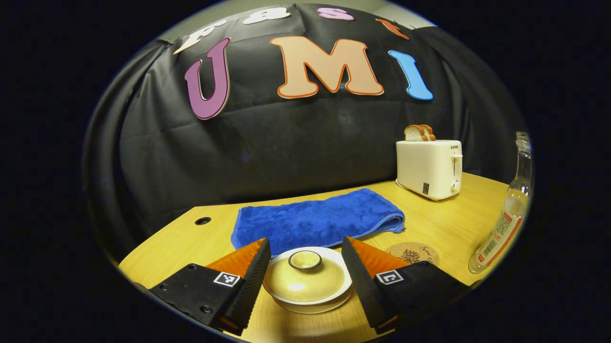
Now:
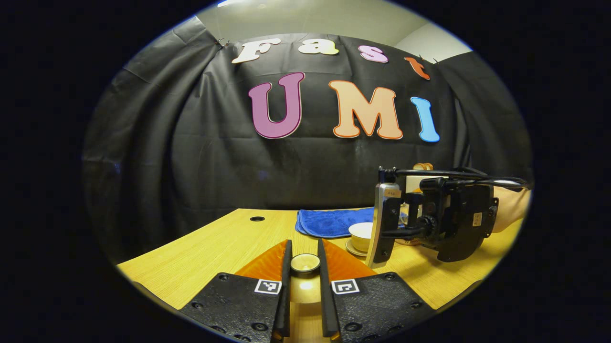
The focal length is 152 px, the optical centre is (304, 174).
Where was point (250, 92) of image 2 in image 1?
[186, 75]
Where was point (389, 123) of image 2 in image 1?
[362, 75]
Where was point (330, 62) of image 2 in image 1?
[278, 25]
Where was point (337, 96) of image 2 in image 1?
[282, 52]
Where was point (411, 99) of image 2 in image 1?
[389, 52]
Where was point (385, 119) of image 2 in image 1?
[355, 72]
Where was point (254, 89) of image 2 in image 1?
[188, 71]
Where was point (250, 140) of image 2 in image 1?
[189, 127]
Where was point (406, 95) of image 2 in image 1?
[382, 48]
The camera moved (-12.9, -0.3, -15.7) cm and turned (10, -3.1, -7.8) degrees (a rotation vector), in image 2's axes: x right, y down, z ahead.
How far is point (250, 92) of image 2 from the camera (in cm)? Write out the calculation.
Match in image 1: (186, 75)
Lens distortion: too large to triangulate
Depth ≈ 57.4 cm
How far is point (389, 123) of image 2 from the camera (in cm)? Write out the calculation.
Match in image 1: (362, 75)
Lens distortion: too large to triangulate
Depth ≈ 55.5 cm
